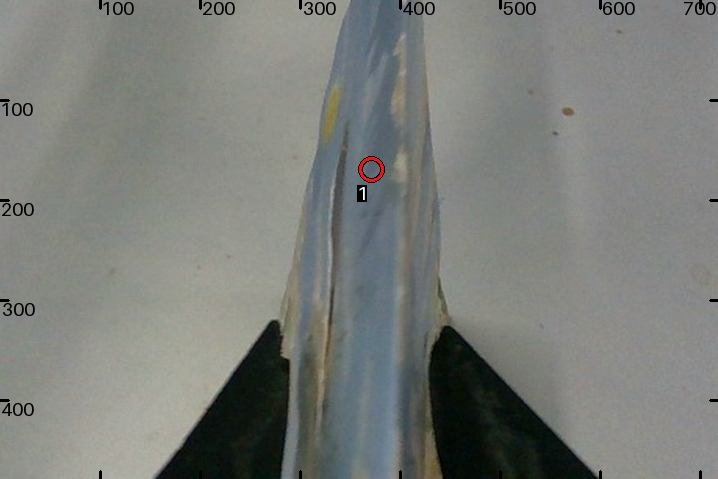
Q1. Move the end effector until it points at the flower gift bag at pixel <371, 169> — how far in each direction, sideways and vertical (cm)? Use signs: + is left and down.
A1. [0, -3]

